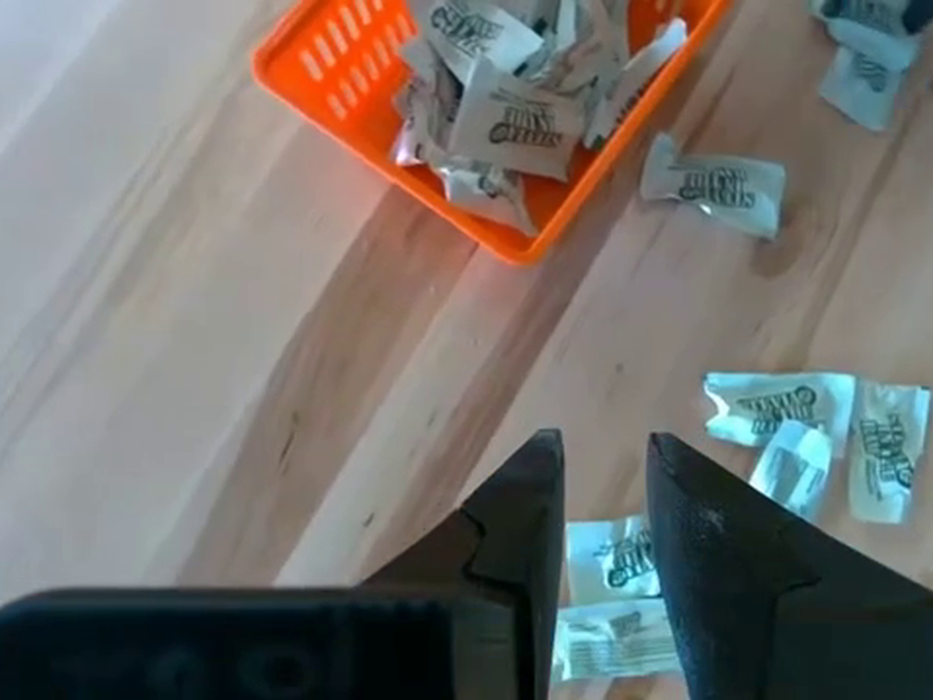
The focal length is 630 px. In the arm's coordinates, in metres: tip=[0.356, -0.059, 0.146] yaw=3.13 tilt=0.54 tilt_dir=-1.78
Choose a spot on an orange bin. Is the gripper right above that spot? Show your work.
Orange bin: pixel (326, 61)
Where the gripper would land: (538, 470)
Gap right in the picture ≈ -0.081 m
Gap up in the picture ≈ 0.144 m
Picture right, in the arm's axes = (cos(yaw), sin(yaw)) = (cos(3.13), sin(3.13)) = (-1.000, 0.012)
Picture up, in the arm's axes = (-sin(yaw), cos(yaw)) = (-0.012, -1.000)
Move = gap right * picture right + gap up * picture up = -0.081 * (-1.000, 0.012) + 0.144 * (-0.012, -1.000) = (0.079, -0.145) m
Goal = tip + move = (0.356, -0.059) + (0.079, -0.145) = (0.435, -0.204) m
Length of the move = sqrt(0.079^2 + (-0.145)^2) = 0.165 m
Lined up (within 0.02 m)? 0.165 >= 0.02, so no
